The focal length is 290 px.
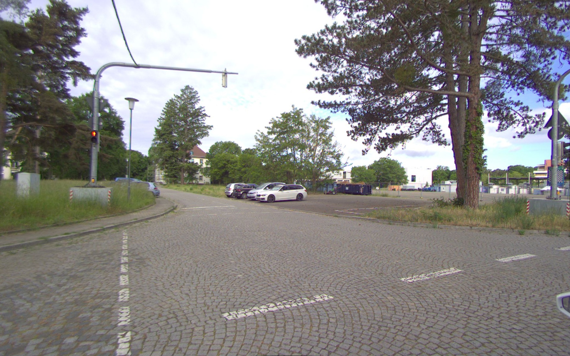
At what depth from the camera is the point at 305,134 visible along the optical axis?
1433 inches

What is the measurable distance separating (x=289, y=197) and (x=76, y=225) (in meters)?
18.3

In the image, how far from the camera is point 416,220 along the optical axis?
39.1ft

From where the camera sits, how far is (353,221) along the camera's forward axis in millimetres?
11682

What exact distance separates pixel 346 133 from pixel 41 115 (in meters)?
24.5

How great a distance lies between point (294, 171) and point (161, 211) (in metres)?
25.3

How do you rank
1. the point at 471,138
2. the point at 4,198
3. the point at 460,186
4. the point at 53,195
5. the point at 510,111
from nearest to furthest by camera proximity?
the point at 4,198
the point at 53,195
the point at 471,138
the point at 460,186
the point at 510,111

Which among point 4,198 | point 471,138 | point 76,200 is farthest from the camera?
point 471,138

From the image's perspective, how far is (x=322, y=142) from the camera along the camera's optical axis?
40132mm

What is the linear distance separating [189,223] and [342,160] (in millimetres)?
29123

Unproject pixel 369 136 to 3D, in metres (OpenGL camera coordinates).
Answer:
(5.99, 3.08, -21.22)

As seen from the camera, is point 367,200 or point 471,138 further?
point 367,200

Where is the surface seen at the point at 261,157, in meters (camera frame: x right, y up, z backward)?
(-3.05, 2.58, -34.54)

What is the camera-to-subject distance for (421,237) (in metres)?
8.26

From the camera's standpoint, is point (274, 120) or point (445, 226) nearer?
point (445, 226)

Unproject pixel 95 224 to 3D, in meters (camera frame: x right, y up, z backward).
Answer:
(-6.31, -1.39, -9.61)

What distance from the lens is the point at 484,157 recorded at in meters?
15.4

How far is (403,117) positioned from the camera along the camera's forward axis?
23.2 meters

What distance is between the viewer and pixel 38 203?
9.48 m

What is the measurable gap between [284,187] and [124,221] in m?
15.1

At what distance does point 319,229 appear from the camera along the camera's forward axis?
30.6 feet

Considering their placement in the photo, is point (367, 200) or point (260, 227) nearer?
point (260, 227)

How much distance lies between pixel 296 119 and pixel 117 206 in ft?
79.8
